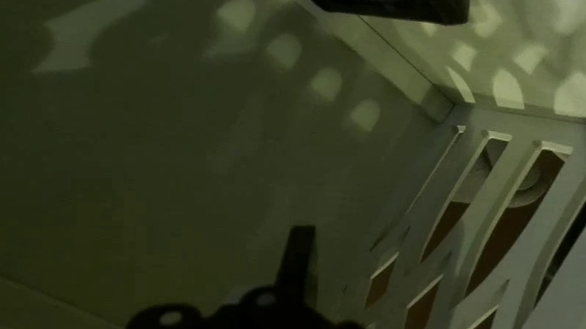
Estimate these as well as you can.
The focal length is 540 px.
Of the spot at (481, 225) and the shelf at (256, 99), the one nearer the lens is the spot at (481, 225).
